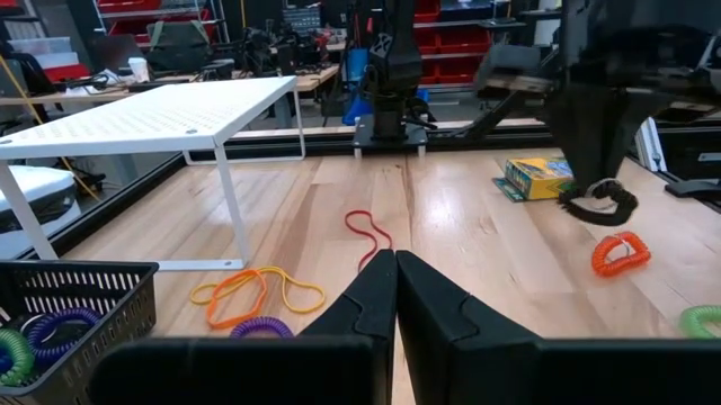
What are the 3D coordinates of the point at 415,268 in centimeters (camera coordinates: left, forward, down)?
(-1.3, 9.1, 1.6)

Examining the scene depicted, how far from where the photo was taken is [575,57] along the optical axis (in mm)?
256

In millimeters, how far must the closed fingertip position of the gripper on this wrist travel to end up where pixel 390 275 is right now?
23

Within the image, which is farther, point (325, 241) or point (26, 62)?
point (26, 62)

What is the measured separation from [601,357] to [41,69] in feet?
8.897

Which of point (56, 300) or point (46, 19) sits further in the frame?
point (46, 19)

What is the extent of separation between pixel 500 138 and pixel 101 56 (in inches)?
107.41

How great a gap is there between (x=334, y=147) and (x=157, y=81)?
1.950 metres

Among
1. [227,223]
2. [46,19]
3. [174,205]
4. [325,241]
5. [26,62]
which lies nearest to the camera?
[325,241]

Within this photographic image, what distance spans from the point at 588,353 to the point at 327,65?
2452 mm

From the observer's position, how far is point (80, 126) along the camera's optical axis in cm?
35.9

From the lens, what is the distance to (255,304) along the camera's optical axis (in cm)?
31.3

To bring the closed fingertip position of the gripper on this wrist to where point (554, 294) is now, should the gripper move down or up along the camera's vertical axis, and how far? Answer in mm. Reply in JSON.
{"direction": "down", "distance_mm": 54}

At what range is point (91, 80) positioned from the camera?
2.070m

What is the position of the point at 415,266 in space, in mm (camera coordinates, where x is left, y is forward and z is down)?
(-13, 92, 15)

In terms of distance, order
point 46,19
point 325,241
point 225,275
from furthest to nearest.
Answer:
1. point 46,19
2. point 325,241
3. point 225,275

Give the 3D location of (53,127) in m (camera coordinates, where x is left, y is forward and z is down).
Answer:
(0.310, 0.360, -0.078)

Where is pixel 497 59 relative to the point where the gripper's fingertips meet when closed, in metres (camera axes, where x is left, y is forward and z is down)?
(-0.084, 0.144, -0.122)

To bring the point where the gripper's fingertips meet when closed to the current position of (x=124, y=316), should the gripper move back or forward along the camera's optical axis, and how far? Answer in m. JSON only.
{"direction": "forward", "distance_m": 0.141}

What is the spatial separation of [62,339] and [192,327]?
0.313 feet

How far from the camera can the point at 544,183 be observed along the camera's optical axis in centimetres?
43.8

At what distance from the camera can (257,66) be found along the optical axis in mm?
1971

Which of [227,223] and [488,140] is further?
[488,140]

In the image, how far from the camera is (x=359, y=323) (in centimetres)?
6.4

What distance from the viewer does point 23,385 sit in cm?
24.9

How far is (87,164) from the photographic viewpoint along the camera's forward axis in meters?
2.661

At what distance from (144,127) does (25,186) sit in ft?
4.223
